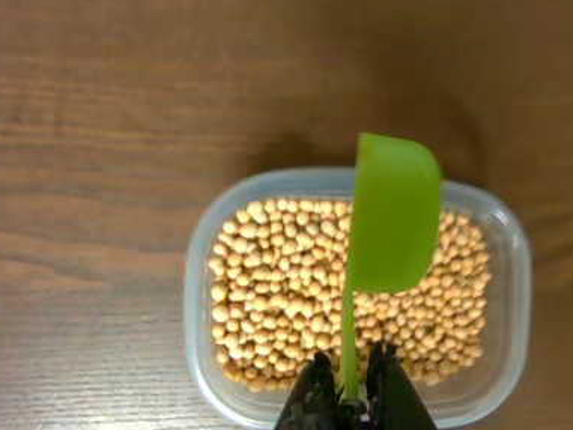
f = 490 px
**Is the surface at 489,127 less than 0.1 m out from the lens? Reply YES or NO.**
NO

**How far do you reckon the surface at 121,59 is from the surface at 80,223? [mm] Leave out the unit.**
95

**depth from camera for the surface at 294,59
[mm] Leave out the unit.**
293

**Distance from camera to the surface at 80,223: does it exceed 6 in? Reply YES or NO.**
YES

